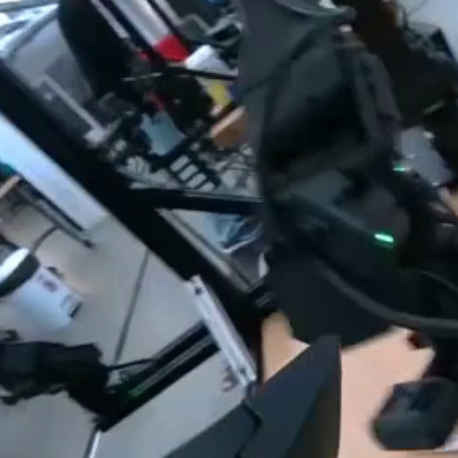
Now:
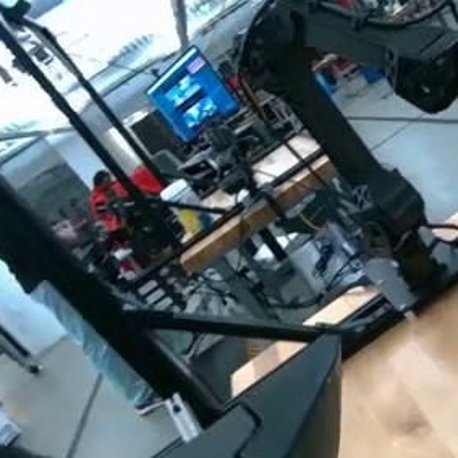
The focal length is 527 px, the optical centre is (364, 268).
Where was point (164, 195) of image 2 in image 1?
[189, 63]
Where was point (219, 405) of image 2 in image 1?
[245, 285]
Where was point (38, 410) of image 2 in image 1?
[95, 281]
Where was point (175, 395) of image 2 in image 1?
[196, 277]
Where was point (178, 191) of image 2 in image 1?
[203, 59]
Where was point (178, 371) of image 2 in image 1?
[200, 253]
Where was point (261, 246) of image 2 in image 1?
hidden
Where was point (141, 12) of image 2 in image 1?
out of view
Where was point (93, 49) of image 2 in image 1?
out of view
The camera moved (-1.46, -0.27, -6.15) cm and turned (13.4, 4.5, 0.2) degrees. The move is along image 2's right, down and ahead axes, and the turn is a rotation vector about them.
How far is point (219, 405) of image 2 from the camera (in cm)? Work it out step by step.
Same point in image 1: (245, 285)
Lens distortion: small
With the camera's turn undone = (245, 285) rotated by (-13.4, -4.5, -0.2) degrees = (195, 414)
Parallax in x = 195 − 219 = -24 px
Pixels from centre = 195 − 364 = -169 px
Depth = (focal length × move right − pixels from centre × move ahead) / parallax = (527 × (-1.46) − (-169) × (-6.15)) / (-24) = (-769.42 − 1039.35) / (-24) = -1808.77 / (-24) = 75.4 cm
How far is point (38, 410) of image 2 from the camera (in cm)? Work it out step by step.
Same point in image 1: (95, 281)
Lens distortion: small
With the camera's turn undone = (95, 281) rotated by (-13.4, -4.5, -0.2) degrees = (30, 412)
Parallax in x = 30 − 38 = -8 px, too small to triangulate
Depth by eye ≈ 419.7 cm
